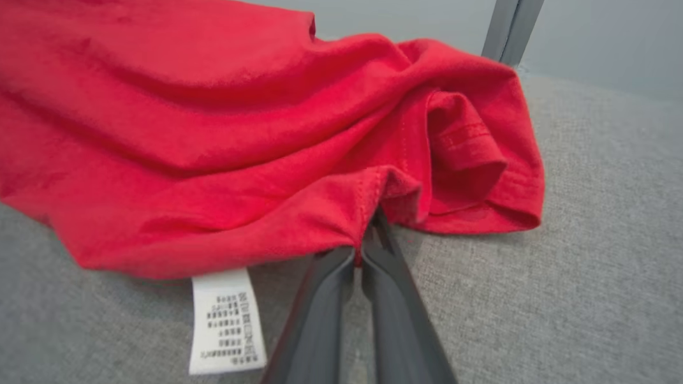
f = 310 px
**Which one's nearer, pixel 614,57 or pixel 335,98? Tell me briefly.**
That's pixel 335,98.

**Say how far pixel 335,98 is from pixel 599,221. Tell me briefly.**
14.5 centimetres or so.

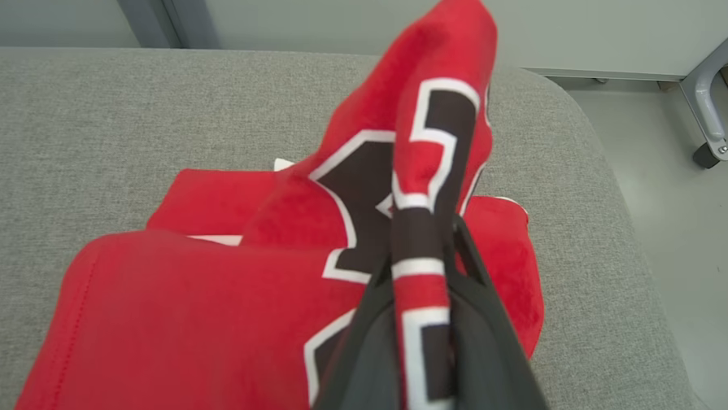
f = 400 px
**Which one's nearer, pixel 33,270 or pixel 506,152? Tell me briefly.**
That's pixel 33,270.

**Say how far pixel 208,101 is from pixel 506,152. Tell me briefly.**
20.7 centimetres or so.

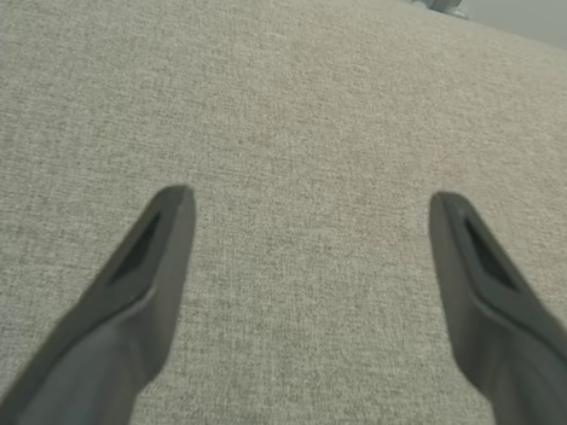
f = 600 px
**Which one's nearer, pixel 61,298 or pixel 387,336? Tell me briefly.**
That's pixel 61,298.

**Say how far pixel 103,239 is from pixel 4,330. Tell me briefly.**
4.2 centimetres or so.

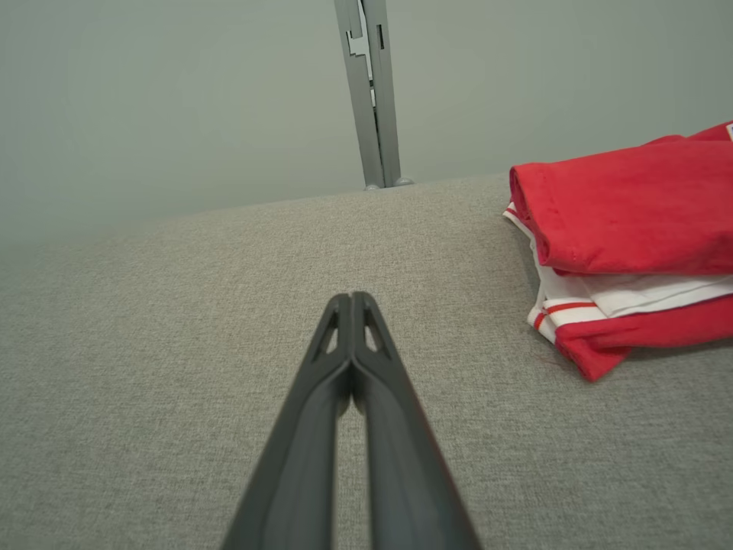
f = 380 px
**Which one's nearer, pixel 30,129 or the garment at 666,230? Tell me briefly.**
That's the garment at 666,230.

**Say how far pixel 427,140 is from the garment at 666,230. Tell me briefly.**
38.3 centimetres or so.

